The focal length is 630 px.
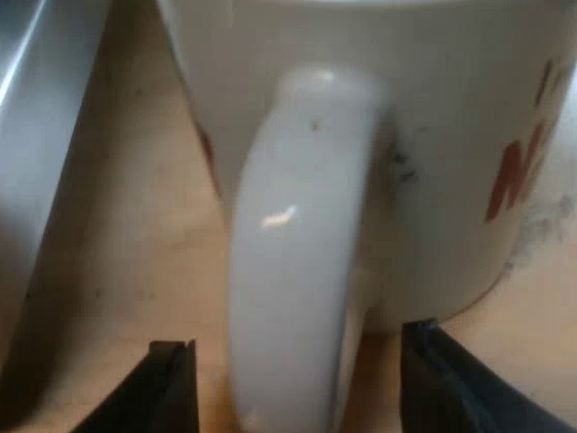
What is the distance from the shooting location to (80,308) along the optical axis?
16.7 centimetres

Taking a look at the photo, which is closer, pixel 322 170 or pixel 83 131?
pixel 322 170

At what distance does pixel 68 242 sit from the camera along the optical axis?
0.598 feet

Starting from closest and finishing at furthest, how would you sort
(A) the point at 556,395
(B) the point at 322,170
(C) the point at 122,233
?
(B) the point at 322,170 → (A) the point at 556,395 → (C) the point at 122,233

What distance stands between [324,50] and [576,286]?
0.11 metres

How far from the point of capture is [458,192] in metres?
0.12

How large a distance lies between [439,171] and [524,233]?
0.254 ft

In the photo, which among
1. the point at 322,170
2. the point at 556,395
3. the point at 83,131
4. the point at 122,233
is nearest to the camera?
the point at 322,170

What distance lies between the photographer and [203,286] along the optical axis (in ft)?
0.56

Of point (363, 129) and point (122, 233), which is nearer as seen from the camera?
point (363, 129)

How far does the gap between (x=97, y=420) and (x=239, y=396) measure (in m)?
0.02

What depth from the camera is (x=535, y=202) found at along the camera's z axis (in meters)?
0.18

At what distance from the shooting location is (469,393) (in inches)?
3.52

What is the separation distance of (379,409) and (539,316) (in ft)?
0.16

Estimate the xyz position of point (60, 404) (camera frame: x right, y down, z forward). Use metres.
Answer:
(-0.054, 0.045, 0.149)

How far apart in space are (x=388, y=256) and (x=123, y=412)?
2.32 inches

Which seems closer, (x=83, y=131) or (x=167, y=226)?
(x=167, y=226)

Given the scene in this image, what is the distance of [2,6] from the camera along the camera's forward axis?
0.17m

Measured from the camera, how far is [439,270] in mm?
135

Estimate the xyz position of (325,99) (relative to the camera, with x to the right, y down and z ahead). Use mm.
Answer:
(5, -17, 90)

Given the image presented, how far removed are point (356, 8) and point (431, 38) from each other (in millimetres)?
11

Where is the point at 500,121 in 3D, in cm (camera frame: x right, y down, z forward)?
(3.5, -1.6, 10.6)

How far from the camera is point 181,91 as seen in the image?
0.737 ft
